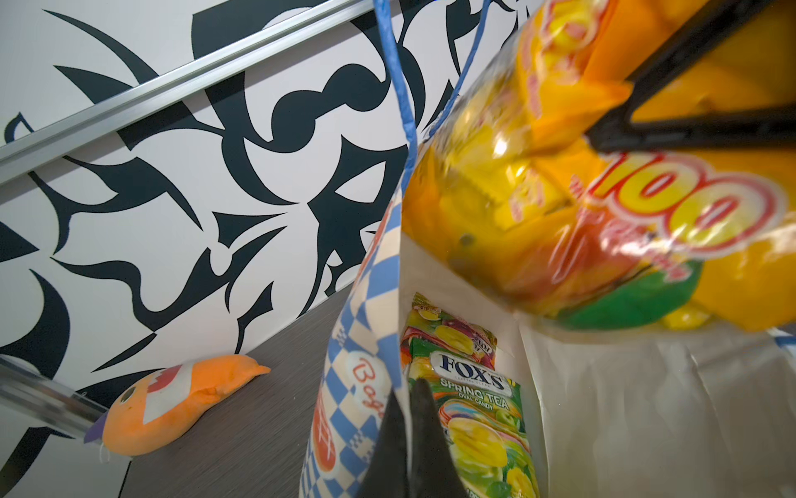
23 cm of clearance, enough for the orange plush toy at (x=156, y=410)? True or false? true
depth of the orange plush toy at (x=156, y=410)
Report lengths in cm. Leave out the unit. 39.6
